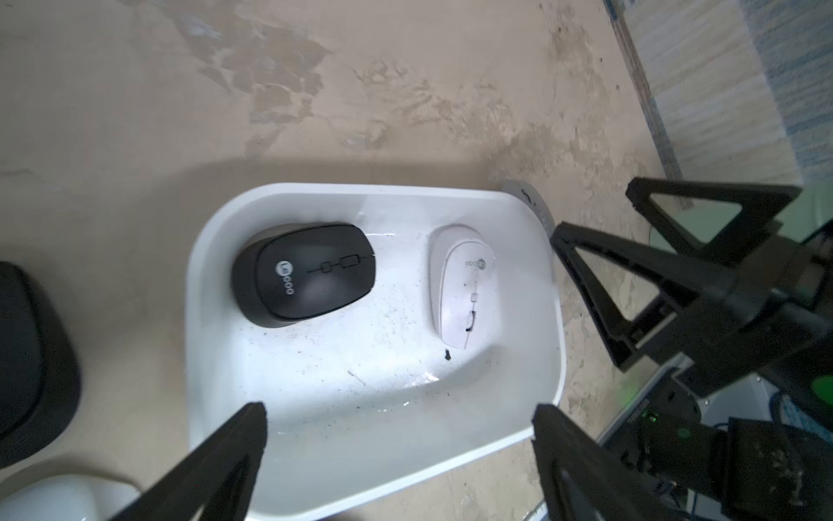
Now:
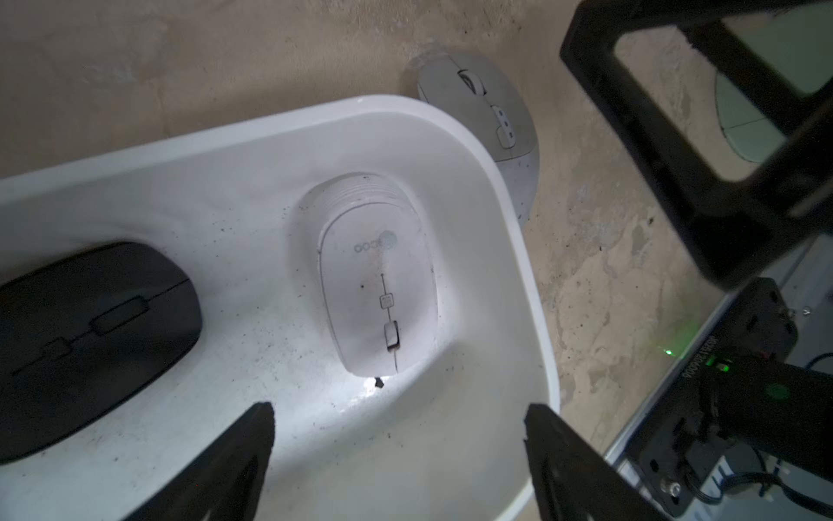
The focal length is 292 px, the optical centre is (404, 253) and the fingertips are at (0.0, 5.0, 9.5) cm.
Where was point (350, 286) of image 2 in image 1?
[458, 283]
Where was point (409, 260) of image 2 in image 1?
[489, 279]
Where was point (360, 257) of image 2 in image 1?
[467, 268]
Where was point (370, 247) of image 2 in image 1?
[473, 265]
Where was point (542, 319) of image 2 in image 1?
[563, 335]
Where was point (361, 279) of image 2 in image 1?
[465, 280]
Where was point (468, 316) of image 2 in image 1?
[507, 329]
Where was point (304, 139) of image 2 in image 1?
[449, 202]
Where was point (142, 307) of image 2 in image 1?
[358, 261]
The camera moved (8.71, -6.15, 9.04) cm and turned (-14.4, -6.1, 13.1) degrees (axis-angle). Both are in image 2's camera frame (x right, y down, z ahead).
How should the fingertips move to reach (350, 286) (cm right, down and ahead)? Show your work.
In image 1: (458, 283)
Lens distortion: small
With the camera's turn undone = (458, 283) rotated by (14.4, 6.1, -13.1) degrees = (489, 192)
Parallax in x = 489 - 350 = 139 px
Pixels from centre = 489 - 404 = 85 px
Depth = (focal length × move right - pixels from centre × move ahead) / parallax = (292 × 8.71 - 85 × 9.04) / 139 = (2543.32 - 768.4) / 139 = 1774.92 / 139 = 12.8 cm
Right of the camera = (x - centre x) × depth / focal length = (350 - 404) × 12.8 / 292 = -2.4 cm
Down from the camera = (y - centre y) × depth / focal length = (286 - 253) × 12.8 / 292 = 1.4 cm
Offset = (right, down, depth) - fingertips = (-2.4, 1.4, 12.8) - (0.0, 5.0, 9.5) = (-2.4, -3.6, 3.3) cm
Is that point where the fingertips would close? no
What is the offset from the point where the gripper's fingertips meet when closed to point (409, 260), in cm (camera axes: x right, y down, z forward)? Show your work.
In image 1: (489, 279)
Lens distortion: small
With the camera's turn undone = (489, 279) rotated by (14.4, 6.1, -13.1) degrees = (521, 180)
Parallax in x = 521 - 409 = 112 px
Pixels from centre = 521 - 404 = 117 px
Depth = (focal length × move right - pixels from centre × move ahead) / parallax = (292 × 8.71 - 117 × 9.04) / 112 = (2543.32 - 1057.68) / 112 = 1485.64 / 112 = 13.3 cm
Right of the camera = (x - centre x) × depth / focal length = (409 - 404) × 13.3 / 292 = 0.2 cm
Down from the camera = (y - centre y) × depth / focal length = (260 - 253) × 13.3 / 292 = 0.3 cm
Offset = (right, down, depth) - fingertips = (0.2, 0.3, 13.3) - (0.0, 5.0, 9.5) = (0.2, -4.7, 3.8) cm
Is that point where the fingertips would close? no
